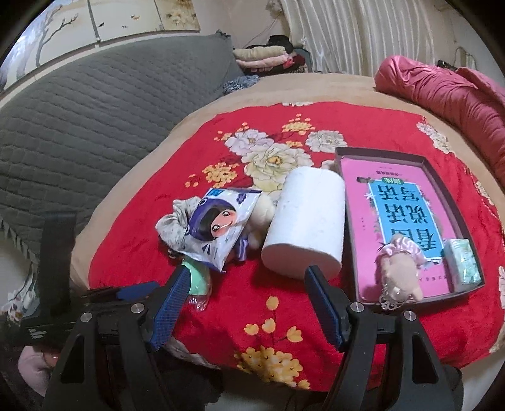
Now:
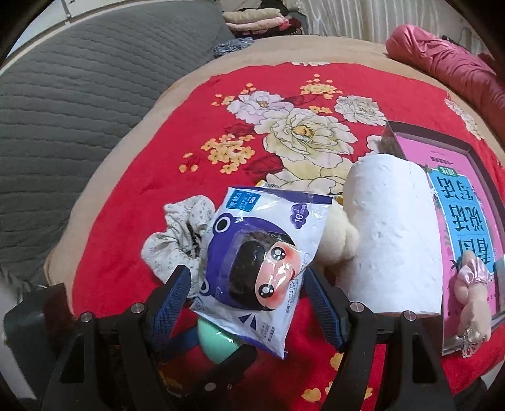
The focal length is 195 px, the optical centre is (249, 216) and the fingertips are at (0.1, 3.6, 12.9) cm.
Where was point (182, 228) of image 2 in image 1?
[182, 213]
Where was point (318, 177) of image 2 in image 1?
[275, 189]
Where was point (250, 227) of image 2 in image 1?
[215, 202]
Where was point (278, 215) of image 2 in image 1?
[231, 198]
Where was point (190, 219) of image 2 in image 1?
[187, 207]
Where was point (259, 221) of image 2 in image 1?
[220, 200]
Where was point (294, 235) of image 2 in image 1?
[236, 207]
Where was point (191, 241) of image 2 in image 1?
[186, 221]
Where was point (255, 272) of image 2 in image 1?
[212, 220]
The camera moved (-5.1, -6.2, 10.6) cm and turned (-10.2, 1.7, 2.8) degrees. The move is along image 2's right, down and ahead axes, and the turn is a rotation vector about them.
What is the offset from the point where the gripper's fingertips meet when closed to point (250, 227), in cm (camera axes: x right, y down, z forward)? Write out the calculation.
In image 1: (215, 202)
Lens distortion: small
Corrected for the turn = (215, 202) rotated by (10.2, -1.7, -2.8) degrees = (206, 168)
Shift in y = 168 − 227 = -59 px
Pixels from centre = 168 − 216 = -48 px
Depth = (focal length × move down − pixels from centre × move ahead) / shift = (195 × (-6.2) − (-48) × 10.6) / (-59) = (-1209 − (-508.8)) / (-59) = -700.2 / (-59) = 11.9 cm
Right of the camera = (x − centre x) × depth / focal length = (250 − 249) × 11.9 / 195 = 0.1 cm
Down from the camera = (y − centre y) × depth / focal length = (227 − 216) × 11.9 / 195 = 0.7 cm
Offset = (right, down, depth) − fingertips = (0.1, 0.7, 11.9) − (0.1, 3.6, 12.9) = (0.0, -2.9, -1.0) cm
Between the fingers? no
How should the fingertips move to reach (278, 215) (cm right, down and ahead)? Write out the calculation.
In image 1: (231, 198)
Lens distortion: small
Corrected for the turn = (231, 198) rotated by (10.2, -1.7, -2.8) degrees = (223, 163)
Shift in x = 223 − 278 = -55 px
Pixels from centre = 223 − 249 = -26 px
Depth = (focal length × move right − pixels from centre × move ahead) / shift = (195 × (-5.1) − (-26) × 10.6) / (-55) = (-994.5 − (-275.6)) / (-55) = -718.9 / (-55) = 13.1 cm
Right of the camera = (x − centre x) × depth / focal length = (278 − 249) × 13.1 / 195 = 1.9 cm
Down from the camera = (y − centre y) × depth / focal length = (215 − 216) × 13.1 / 195 = -0.1 cm
Offset = (right, down, depth) − fingertips = (1.9, -0.1, 13.1) − (0.1, 3.6, 12.9) = (1.8, -3.7, 0.2) cm
Between the fingers? no
